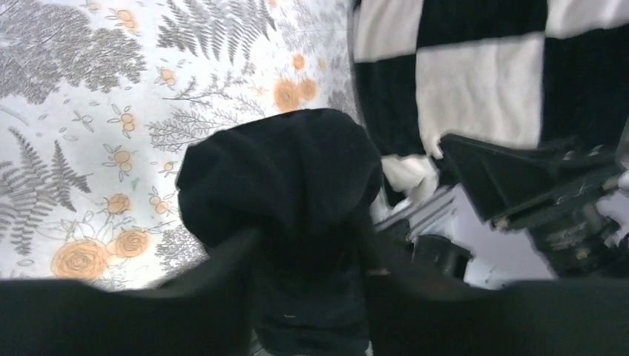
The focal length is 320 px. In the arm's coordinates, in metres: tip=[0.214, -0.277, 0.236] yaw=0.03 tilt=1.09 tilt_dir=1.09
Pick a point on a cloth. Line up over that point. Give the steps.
Cloth: at (496, 70)
Where the gripper would land: (311, 221)
Offset right in the picture ≈ 0.328 m
Offset up in the picture ≈ 0.158 m
Picture right, in the arm's axes = (cos(yaw), sin(yaw)) = (cos(0.03), sin(0.03)) = (1.000, 0.030)
Picture up, in the arm's axes = (-sin(yaw), cos(yaw)) = (-0.030, 1.000)
Move = offset right × picture right + offset up × picture up = 0.328 × (1.000, 0.030) + 0.158 × (-0.030, 1.000) = (0.323, 0.168) m
Goal = tip + move = (0.214, -0.277) + (0.323, 0.168) = (0.537, -0.109) m
Length of the move = √(0.323² + 0.168²) = 0.364 m
Lined up already (within 0.02 m)? 0.364 ≥ 0.02, so no
